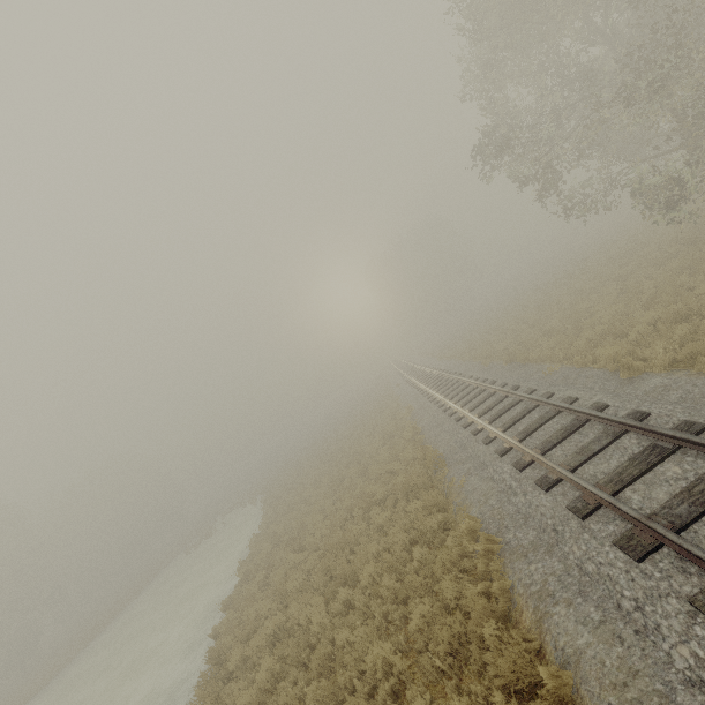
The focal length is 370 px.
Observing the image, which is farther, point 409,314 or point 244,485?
point 409,314

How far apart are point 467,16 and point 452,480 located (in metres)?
20.0

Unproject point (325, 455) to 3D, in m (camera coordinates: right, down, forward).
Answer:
(-2.27, 8.89, 31.88)

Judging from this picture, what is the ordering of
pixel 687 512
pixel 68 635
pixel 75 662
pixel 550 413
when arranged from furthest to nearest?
pixel 68 635, pixel 75 662, pixel 550 413, pixel 687 512

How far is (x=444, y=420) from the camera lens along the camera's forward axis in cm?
1591

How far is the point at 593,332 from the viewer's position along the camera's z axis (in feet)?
44.1

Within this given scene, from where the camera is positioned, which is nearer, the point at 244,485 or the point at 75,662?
the point at 75,662

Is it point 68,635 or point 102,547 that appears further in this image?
point 102,547

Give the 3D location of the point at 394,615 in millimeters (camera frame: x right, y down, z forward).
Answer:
(884, 5565, 7788)

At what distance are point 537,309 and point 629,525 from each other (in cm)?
2068

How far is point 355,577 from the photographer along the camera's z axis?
10189mm

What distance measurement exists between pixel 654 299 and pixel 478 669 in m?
13.2

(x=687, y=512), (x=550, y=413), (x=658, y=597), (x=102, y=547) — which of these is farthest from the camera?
(x=102, y=547)

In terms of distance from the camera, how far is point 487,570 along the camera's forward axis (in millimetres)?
6853

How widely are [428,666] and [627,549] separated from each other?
350 centimetres

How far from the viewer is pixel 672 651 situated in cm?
377

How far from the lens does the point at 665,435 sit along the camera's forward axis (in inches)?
242
